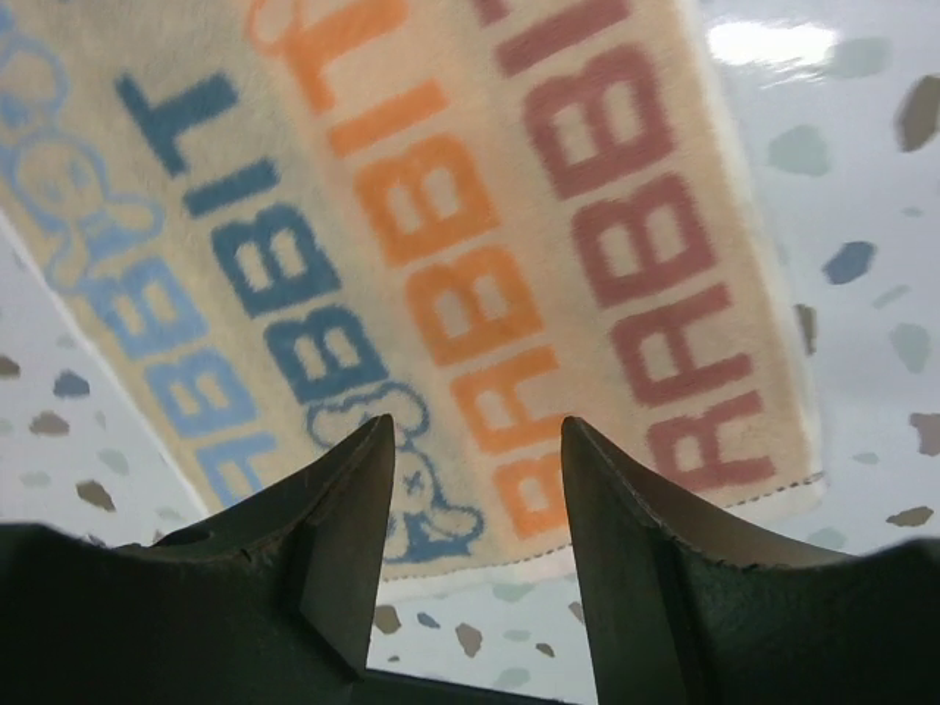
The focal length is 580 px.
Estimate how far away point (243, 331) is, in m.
0.225
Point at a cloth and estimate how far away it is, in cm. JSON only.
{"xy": [464, 219], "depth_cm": 19.7}
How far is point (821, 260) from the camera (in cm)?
18.7
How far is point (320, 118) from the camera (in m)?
0.191
